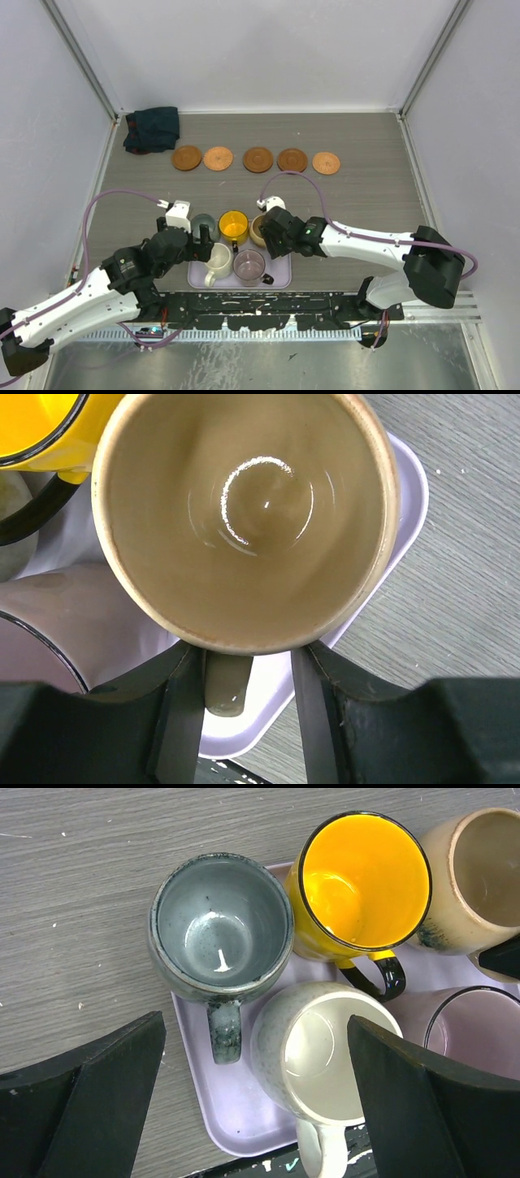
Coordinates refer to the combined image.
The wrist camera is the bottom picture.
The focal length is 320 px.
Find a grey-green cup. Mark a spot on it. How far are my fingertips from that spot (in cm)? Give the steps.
Where the fingertips would meet: at (255, 1020), depth: about 14.9 cm
Grey-green cup: at (219, 922), depth: about 25.1 cm
Ahead = object depth - fingertip depth = 25.1 - 14.9 = 10.2 cm
Right of the fingertips: about -3.0 cm
Down from the fingertips: about -6.6 cm
Total distance = sqrt(ahead^2 + right^2 + down^2) = sqrt(10.2^2 + (-3.0)^2 + (-6.6)^2) = 12.5 cm
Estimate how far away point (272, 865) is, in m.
0.26
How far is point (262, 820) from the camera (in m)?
0.28
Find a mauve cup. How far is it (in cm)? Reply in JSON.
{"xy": [463, 1023], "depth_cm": 26.0}
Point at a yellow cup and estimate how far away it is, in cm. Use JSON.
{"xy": [366, 877], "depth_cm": 25.2}
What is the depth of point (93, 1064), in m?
0.09
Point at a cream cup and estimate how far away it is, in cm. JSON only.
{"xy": [321, 1048], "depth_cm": 25.8}
